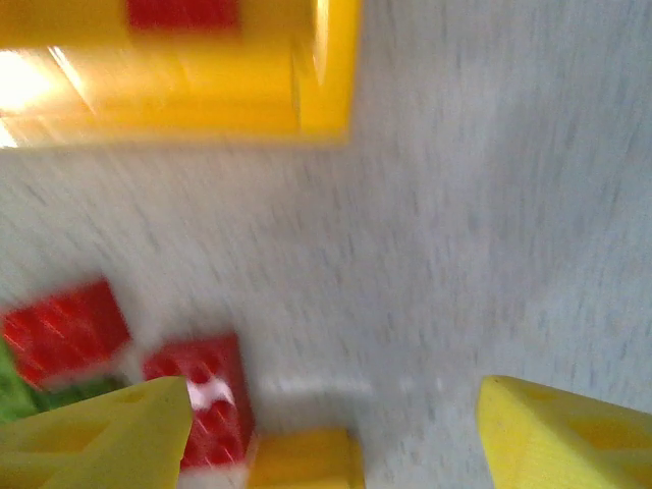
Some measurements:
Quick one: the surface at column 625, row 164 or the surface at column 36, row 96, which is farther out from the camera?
The farther one is the surface at column 625, row 164.
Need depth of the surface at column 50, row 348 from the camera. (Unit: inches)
Depth: 5.5 in.
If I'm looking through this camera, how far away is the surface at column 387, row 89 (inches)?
5.7 in.
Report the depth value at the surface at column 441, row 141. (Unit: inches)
Roughly 5.8 in.
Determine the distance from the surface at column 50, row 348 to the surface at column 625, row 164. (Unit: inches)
Approximately 8.7 in.
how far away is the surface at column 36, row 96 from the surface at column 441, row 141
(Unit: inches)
About 5.0 in.
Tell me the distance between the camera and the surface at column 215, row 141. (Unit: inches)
Roughly 5.8 in from the viewpoint.
